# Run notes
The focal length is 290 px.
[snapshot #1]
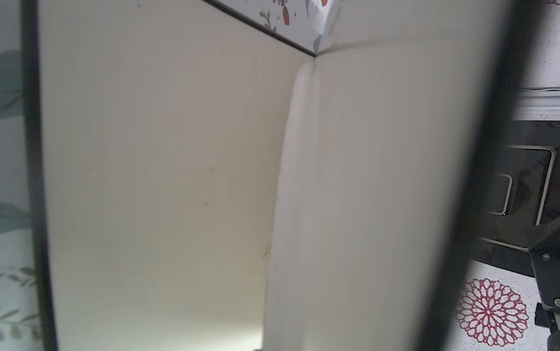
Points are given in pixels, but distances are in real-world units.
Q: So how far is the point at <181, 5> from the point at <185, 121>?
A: 4.9 cm.
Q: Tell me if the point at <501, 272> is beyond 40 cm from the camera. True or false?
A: True.
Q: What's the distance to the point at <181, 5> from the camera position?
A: 14.1 cm.
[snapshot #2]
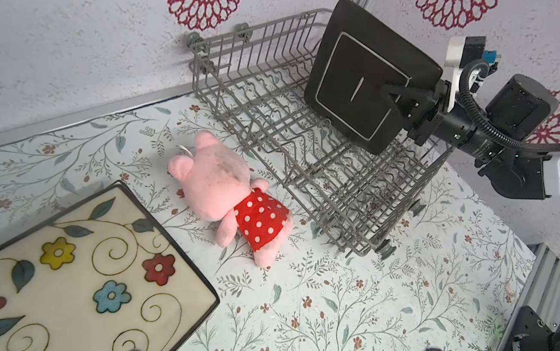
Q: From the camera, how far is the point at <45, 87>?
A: 46.4 cm.
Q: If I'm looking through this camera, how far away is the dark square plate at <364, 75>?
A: 51.0 cm.
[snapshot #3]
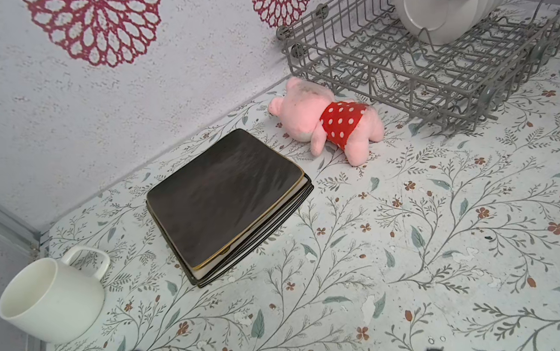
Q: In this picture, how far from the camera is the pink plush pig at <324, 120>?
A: 48.8 cm.
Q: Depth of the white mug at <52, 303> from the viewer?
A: 36.5 cm.
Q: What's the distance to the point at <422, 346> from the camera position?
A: 28.1 cm.
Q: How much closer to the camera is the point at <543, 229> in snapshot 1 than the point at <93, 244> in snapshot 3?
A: 27.9 cm.
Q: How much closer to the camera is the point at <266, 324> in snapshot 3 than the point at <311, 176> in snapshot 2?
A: 22.5 cm.
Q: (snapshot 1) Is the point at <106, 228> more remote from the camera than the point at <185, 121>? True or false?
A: False.
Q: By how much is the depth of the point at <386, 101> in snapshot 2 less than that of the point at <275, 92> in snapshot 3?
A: 21.0 cm.
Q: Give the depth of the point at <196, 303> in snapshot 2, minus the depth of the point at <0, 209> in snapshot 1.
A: 25.4 cm.
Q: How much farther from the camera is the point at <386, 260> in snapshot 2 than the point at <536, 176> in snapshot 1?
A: 11.0 cm.
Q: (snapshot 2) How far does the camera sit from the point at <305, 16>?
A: 73.5 cm.
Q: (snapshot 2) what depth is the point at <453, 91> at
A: 42.9 cm.
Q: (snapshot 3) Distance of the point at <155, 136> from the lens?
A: 68.9 cm.
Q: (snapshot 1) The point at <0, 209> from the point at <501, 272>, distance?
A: 97.6 cm.
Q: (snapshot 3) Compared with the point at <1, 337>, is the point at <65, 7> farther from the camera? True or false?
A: True.
